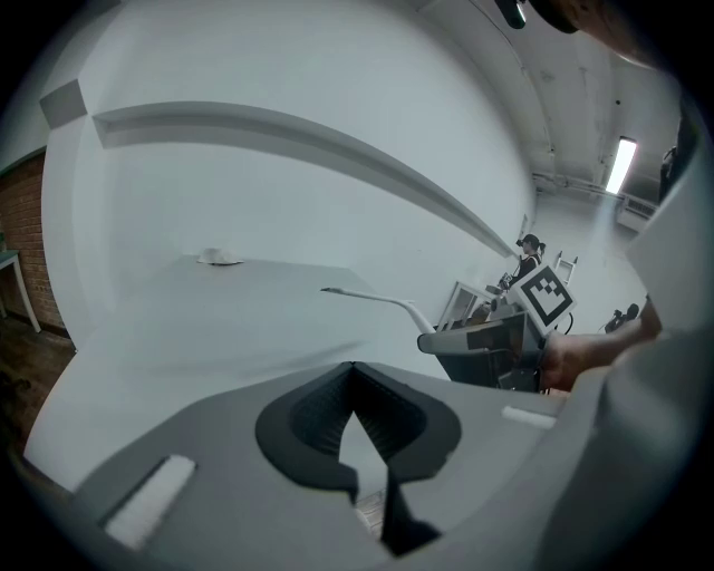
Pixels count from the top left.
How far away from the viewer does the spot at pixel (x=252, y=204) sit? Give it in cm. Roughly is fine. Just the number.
72
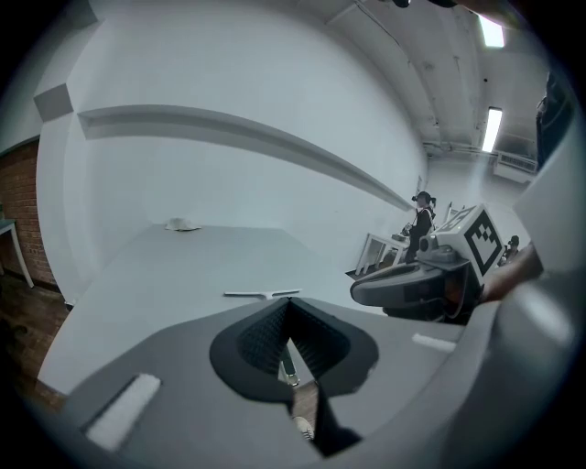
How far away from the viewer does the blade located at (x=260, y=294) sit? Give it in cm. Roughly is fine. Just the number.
39
